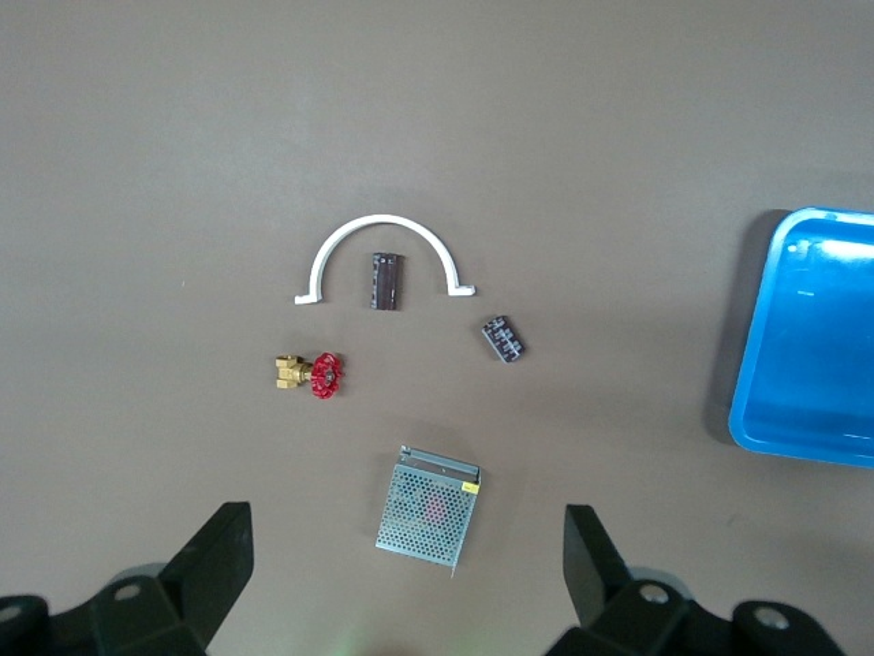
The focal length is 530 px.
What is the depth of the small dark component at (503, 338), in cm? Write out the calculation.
Actual span: about 5.1 cm
Endpoints: (491, 320), (517, 358)
Span in pixels = sqrt((517 - 491)^2 + (358 - 320)^2) = 46 px
Depth = focal length * actual span / span in pixels = 530 * 5.1 / 46 = 58.8 cm
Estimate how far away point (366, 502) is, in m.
0.65
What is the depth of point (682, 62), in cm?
54.0
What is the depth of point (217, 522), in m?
0.14
